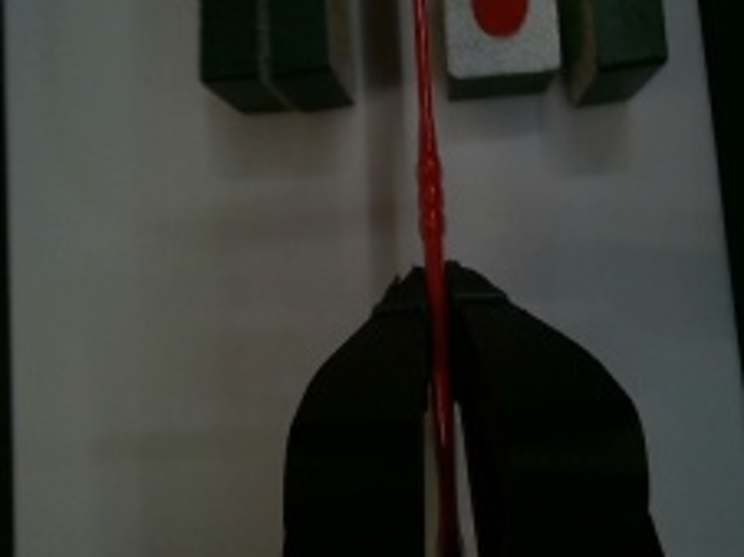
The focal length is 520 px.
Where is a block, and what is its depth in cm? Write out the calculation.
Pixel: (502, 8)
Endpoints: (446, 19), (554, 10)
Span in pixels = √((554 − 446)² + (19 − 10)²) = 108 px
Physical span ≈ 3.5 cm
Distance from the camera = focal length × physical span ÷ span in pixels = 520 × 3.5 ÷ 108 = 16.9 cm
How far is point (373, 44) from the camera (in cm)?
19.7
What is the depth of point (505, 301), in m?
0.106
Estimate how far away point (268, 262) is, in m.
0.195
